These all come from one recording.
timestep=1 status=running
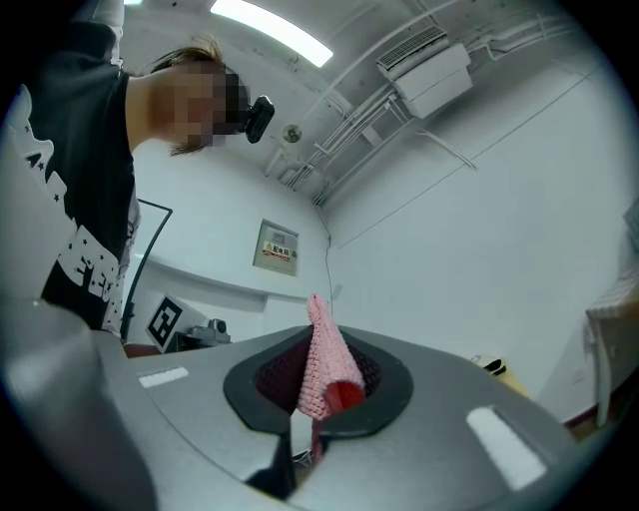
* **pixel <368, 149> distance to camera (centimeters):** 171.3
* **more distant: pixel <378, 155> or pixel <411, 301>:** pixel <378, 155>
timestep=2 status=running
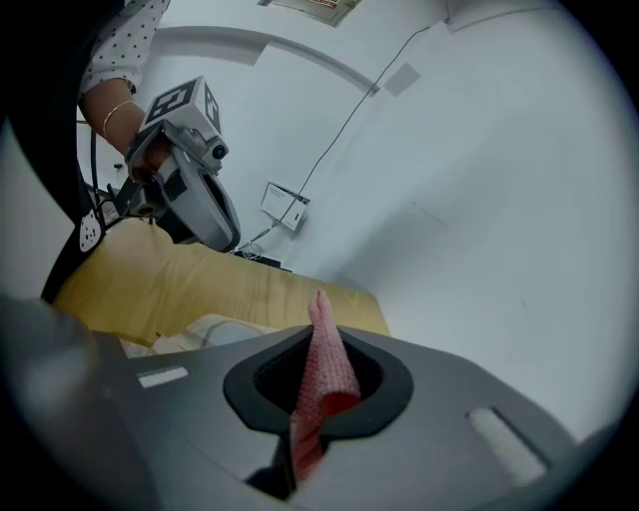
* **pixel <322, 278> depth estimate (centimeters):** 69.1
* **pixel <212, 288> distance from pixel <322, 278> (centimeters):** 52.6
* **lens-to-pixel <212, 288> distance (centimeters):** 19.6
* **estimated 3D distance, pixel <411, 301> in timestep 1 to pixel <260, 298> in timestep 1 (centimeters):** 120.1
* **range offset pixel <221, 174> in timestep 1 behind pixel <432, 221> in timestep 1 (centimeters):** 27.5
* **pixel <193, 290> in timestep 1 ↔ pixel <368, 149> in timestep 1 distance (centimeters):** 237.3
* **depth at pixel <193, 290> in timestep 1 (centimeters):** 87.6
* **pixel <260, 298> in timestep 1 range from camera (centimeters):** 119.5
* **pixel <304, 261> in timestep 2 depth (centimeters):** 92.6
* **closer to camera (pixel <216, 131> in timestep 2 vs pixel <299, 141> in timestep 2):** pixel <216, 131> in timestep 2
